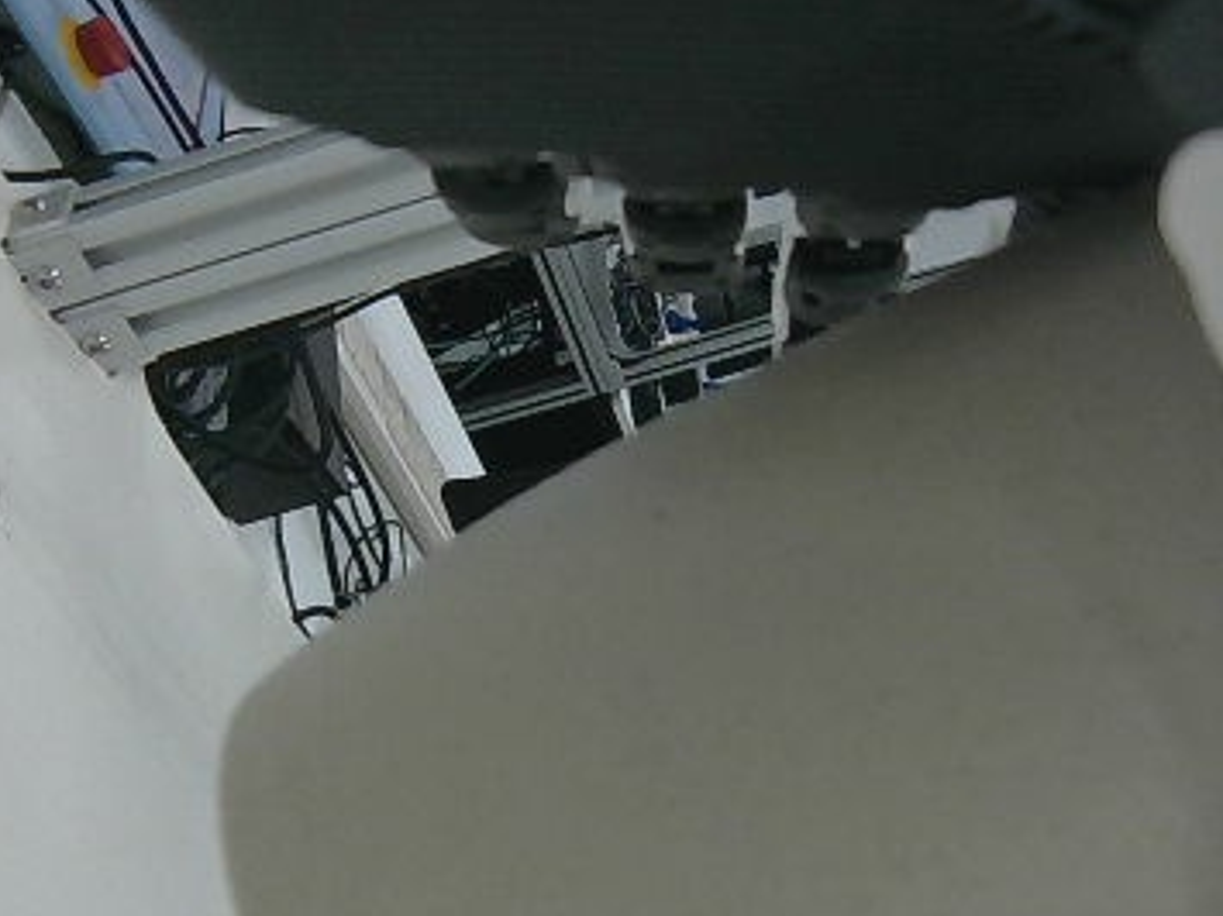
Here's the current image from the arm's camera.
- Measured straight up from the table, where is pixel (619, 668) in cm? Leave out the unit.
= 25.5
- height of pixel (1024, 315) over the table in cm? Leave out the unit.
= 29.3
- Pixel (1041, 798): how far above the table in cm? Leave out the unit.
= 28.4
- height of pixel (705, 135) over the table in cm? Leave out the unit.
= 27.4
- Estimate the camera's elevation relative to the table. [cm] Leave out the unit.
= 27.8
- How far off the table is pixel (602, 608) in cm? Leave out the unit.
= 25.5
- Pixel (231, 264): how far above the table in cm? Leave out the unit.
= 7.5
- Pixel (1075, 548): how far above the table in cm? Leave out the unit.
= 29.1
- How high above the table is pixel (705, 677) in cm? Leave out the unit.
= 26.2
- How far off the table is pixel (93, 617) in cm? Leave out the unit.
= 0.0
